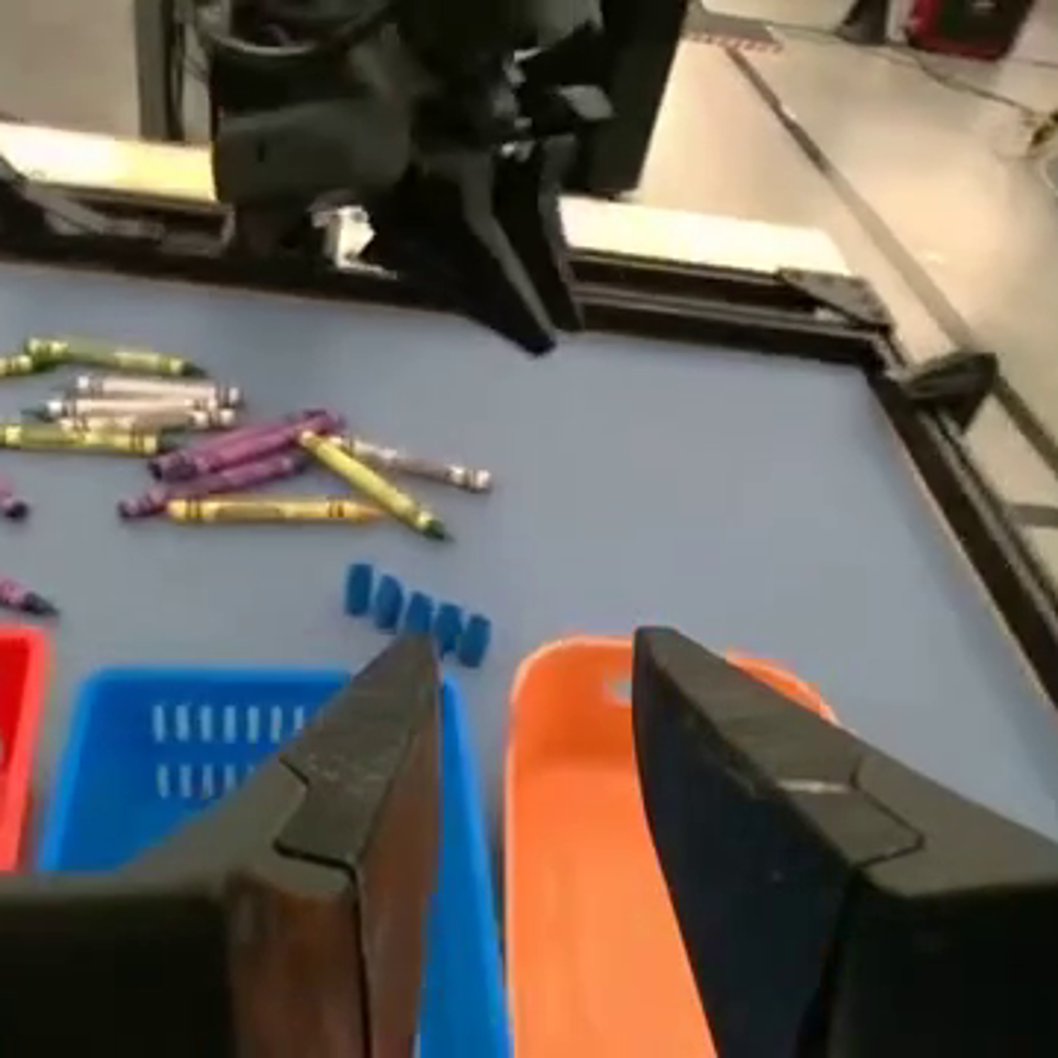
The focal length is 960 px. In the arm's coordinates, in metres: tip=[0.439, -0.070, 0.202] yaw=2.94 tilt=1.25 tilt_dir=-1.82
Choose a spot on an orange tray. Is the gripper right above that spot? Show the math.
Orange tray: pixel (603, 997)
Spot straight below the gripper: below the image
Error right in the image ≈ 0.067 m
Error up in the image ≈ 0.059 m
Image right, in the arm's axes = (cos(yaw), sin(yaw)) = (cos(2.94), sin(2.94)) = (-0.980, 0.200)
Image up, in the arm's axes = (-sin(yaw), cos(yaw)) = (-0.200, -0.980)
Move = error right * image right + error up * image up = 0.067 * (-0.980, 0.200) + 0.059 * (-0.200, -0.980) = (-0.077, -0.044) m
Goal = tip + move = (0.439, -0.070) + (-0.077, -0.044) = (0.362, -0.114) m
Distance to move = sqrt((-0.077)^2 + (-0.044)^2) = 0.089 m
Lined up (within 0.02 m)? 0.089 >= 0.02, so no
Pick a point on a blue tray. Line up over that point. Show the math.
Blue tray: pixel (180, 730)
Spot straight below the gripper: below the image
Error right in the image ≈ -0.068 m
Error up in the image ≈ 0.115 m
Image right, in the arm's axes = (cos(yaw), sin(yaw)) = (cos(2.94), sin(2.94)) = (-0.980, 0.200)
Image up, in the arm's axes = (-sin(yaw), cos(yaw)) = (-0.200, -0.980)
Move = error right * image right + error up * image up = -0.068 * (-0.980, 0.200) + 0.115 * (-0.200, -0.980) = (0.044, -0.126) m
Goal = tip + move = (0.439, -0.070) + (0.044, -0.126) = (0.483, -0.196) m
Distance to move = sqrt(0.044^2 + (-0.126)^2) = 0.133 m
Lined up already (within 0.02 m)? 0.133 >= 0.02, so no
